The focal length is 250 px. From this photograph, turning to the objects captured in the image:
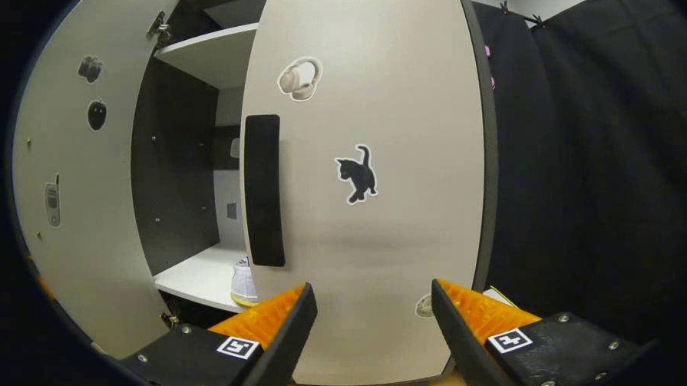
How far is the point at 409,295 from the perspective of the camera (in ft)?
0.814

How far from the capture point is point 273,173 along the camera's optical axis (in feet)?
0.632

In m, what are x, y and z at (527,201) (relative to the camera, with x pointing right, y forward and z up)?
(0.708, 0.754, -0.058)

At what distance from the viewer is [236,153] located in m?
0.636

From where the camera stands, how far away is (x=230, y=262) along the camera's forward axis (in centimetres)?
49.9

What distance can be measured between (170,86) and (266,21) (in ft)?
1.094

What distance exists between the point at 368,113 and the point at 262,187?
0.126 metres

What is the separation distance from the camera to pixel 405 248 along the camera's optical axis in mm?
241

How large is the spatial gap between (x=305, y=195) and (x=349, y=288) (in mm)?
124

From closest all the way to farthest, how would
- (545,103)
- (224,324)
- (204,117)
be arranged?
1. (224,324)
2. (204,117)
3. (545,103)

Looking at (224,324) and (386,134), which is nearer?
(224,324)

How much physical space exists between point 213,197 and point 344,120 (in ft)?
1.792

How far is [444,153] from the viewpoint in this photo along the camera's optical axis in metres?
0.228

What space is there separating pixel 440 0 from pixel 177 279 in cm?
66.3

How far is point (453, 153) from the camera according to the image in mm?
227

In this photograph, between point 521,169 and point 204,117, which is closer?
point 204,117

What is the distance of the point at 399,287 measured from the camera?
0.810 ft

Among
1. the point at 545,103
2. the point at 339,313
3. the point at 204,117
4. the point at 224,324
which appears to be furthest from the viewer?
the point at 545,103

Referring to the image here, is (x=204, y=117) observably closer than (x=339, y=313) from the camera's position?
No

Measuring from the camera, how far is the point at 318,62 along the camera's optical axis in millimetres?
218

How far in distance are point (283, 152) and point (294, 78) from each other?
8.7cm

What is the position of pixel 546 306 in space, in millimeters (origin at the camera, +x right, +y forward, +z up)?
(829, 658, -590)

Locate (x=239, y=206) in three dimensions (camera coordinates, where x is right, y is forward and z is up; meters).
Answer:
(-0.297, 0.657, -0.047)
